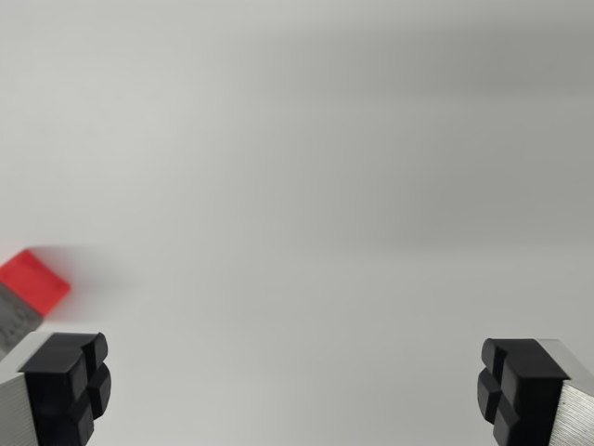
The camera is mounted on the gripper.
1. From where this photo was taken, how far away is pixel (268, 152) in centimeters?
41.0
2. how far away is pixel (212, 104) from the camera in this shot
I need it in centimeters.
39.5
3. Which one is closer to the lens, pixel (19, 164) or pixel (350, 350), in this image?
pixel (19, 164)
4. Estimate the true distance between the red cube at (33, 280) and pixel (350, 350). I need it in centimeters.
29.9
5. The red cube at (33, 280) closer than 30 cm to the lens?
nope
